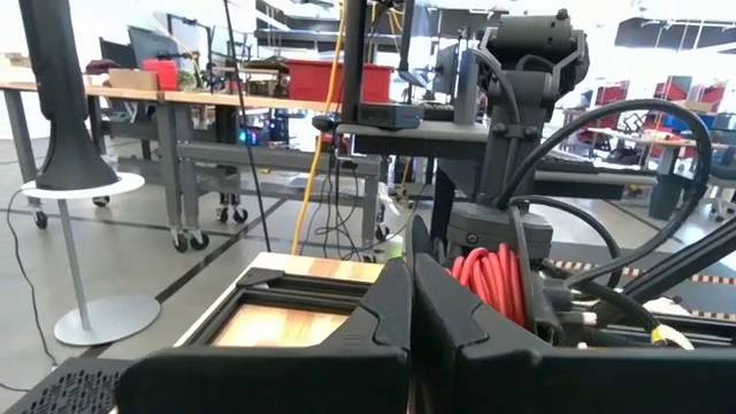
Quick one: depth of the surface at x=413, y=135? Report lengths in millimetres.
860 millimetres

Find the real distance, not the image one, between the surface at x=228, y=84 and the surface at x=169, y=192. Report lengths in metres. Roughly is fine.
0.77 metres

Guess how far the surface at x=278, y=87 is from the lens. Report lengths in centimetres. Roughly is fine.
214 centimetres

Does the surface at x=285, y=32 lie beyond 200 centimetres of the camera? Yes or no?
Yes

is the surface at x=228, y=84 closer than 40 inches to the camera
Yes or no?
No

